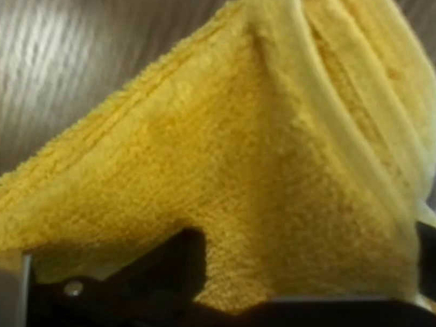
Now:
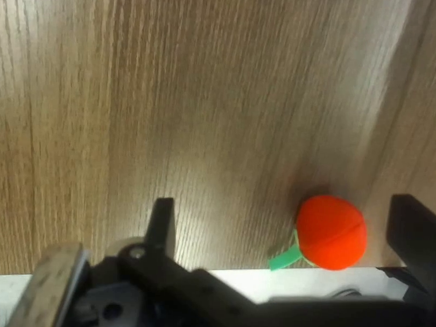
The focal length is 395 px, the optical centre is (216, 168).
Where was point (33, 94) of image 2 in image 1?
out of view
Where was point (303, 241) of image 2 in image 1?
out of view
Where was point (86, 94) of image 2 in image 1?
out of view
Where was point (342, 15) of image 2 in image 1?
out of view
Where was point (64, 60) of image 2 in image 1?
out of view
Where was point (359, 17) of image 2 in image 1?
out of view
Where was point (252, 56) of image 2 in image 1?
out of view
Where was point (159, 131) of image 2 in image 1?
out of view
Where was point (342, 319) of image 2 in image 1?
on the gripper
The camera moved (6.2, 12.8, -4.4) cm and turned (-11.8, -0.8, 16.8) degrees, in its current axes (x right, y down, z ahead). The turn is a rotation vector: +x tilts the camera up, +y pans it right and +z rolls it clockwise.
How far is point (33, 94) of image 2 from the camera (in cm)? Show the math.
In image 1: out of view, so can't triangulate
Depth by eye ≈ 22.5 cm
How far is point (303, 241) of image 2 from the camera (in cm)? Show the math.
In image 1: out of view, so can't triangulate
Depth by eye ≈ 28.1 cm
